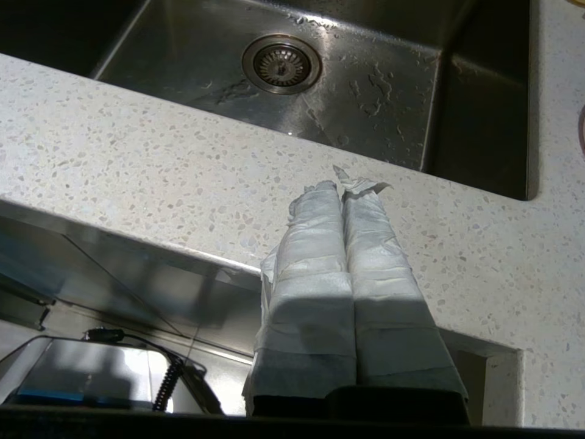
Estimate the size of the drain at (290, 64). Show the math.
True size: about 11.6 cm
Edge pixels: (242, 64), (320, 64)
Size in pixels = 320 - 242 = 78 px
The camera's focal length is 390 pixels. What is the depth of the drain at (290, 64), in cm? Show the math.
Depth = focal length * true size / size in pixels = 390 * 11.6 / 78 = 58.0 cm
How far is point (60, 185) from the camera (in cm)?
23.0
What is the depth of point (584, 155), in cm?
27.8
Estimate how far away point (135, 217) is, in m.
0.226
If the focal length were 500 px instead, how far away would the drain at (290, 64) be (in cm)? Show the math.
Depth = focal length * true size / size in pixels = 500 * 11.6 / 78 = 74.4 cm
